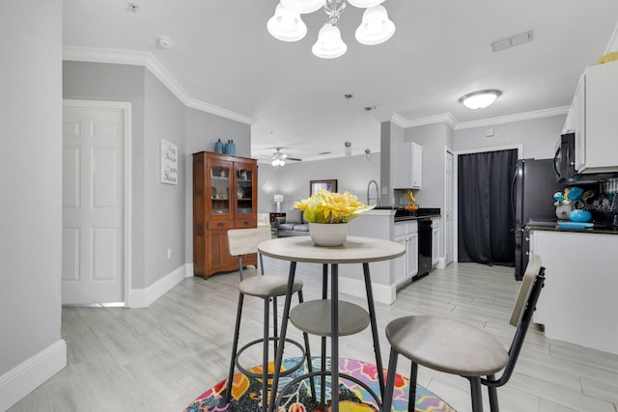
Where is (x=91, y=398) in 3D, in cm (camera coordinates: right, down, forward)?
(-119, 105, 151)

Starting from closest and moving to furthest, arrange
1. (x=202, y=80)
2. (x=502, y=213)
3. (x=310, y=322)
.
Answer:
(x=310, y=322)
(x=202, y=80)
(x=502, y=213)

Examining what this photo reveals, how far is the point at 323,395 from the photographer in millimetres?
1437

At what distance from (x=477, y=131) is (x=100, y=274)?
5.80m

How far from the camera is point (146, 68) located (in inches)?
111

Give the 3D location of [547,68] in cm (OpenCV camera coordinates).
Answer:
(255, -148, 297)

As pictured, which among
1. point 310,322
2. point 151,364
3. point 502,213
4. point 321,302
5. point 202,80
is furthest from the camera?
point 502,213

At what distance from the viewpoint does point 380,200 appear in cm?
465

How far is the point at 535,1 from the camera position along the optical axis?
2.02 metres

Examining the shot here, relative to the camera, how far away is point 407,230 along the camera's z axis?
11.0ft

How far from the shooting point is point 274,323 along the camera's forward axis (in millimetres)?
1766

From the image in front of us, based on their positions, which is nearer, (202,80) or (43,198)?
(43,198)

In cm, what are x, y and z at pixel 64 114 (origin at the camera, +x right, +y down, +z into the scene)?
(-237, -89, 268)

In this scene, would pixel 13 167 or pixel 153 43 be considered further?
pixel 153 43

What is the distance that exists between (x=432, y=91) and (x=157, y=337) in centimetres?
402

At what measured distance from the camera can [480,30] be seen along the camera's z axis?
7.73 ft

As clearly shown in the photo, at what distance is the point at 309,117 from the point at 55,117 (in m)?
3.61

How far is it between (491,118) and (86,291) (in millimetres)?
6054

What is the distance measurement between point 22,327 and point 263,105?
141 inches

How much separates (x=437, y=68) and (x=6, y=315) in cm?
395

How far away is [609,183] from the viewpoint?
284 centimetres

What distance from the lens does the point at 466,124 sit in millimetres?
4883

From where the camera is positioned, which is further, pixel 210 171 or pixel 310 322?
pixel 210 171
